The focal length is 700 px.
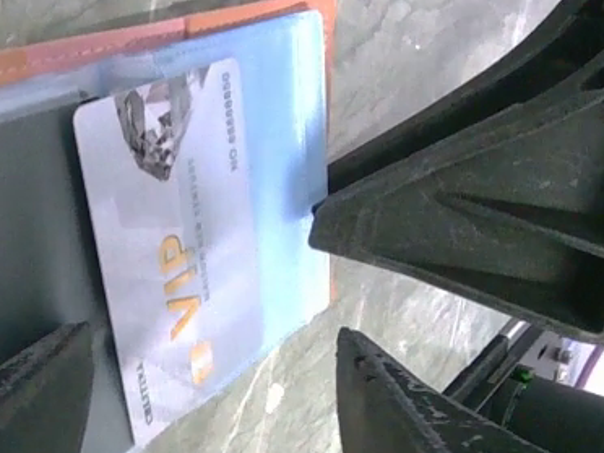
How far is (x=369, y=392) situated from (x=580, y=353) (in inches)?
18.10

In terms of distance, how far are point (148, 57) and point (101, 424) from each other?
0.085 metres

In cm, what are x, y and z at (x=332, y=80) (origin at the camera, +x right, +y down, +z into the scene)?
(0.9, -4.7, 23.1)

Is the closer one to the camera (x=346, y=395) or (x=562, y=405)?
(x=346, y=395)

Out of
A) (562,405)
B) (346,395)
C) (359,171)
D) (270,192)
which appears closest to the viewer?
(346,395)

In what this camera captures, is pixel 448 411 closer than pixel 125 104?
Yes

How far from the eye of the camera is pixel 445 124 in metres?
0.216

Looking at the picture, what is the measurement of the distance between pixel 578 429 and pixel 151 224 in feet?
0.988

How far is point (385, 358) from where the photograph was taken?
0.395 ft

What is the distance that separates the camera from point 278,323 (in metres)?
0.213

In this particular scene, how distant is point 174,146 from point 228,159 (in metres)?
0.020

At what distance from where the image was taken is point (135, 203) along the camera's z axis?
0.154 metres

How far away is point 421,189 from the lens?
0.187 metres

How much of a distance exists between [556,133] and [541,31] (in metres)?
0.053

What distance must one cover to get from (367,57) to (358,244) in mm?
81

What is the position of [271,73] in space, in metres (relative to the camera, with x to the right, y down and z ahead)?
(-0.009, -0.041, 0.190)

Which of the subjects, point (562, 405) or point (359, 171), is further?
point (562, 405)

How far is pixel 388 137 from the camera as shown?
219 millimetres

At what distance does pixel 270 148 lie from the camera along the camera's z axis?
0.634 ft

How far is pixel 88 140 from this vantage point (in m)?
0.140

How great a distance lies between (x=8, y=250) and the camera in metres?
0.129

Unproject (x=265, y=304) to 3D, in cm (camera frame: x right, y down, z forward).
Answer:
(-1.1, 2.3, 20.5)

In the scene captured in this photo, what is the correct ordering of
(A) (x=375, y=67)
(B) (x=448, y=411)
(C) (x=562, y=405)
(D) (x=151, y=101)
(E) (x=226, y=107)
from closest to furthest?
(B) (x=448, y=411) → (D) (x=151, y=101) → (E) (x=226, y=107) → (A) (x=375, y=67) → (C) (x=562, y=405)
